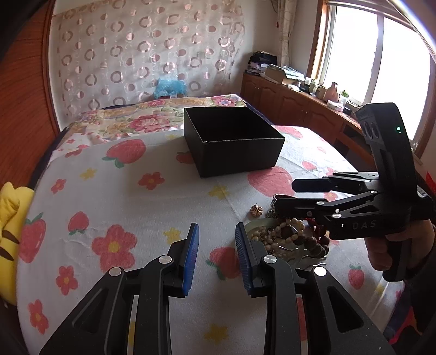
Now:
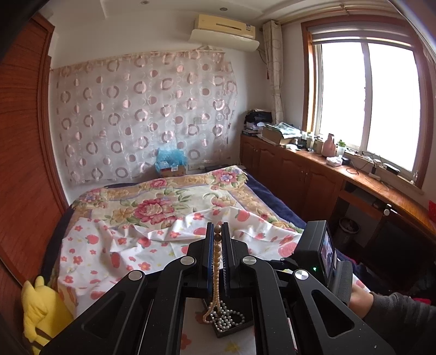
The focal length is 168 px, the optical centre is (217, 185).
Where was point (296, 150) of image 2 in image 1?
[298, 91]
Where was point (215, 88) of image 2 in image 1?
[222, 26]
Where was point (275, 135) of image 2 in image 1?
[278, 74]
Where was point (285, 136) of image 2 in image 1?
[288, 76]
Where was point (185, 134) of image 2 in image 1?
[187, 66]
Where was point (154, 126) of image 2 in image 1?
[156, 57]
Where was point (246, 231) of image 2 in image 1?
hidden
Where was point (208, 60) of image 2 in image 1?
[218, 1]
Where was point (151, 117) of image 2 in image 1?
[154, 48]
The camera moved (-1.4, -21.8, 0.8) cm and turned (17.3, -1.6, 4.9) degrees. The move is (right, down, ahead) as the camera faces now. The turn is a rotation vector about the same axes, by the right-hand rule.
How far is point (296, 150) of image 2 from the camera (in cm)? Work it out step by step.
Same point in image 1: (298, 91)
Lens distortion: too large to triangulate
Depth by eye ≈ 154.6 cm
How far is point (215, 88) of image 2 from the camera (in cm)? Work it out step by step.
Same point in image 1: (222, 26)
Lens distortion: too large to triangulate
Depth by eye ≈ 181.1 cm
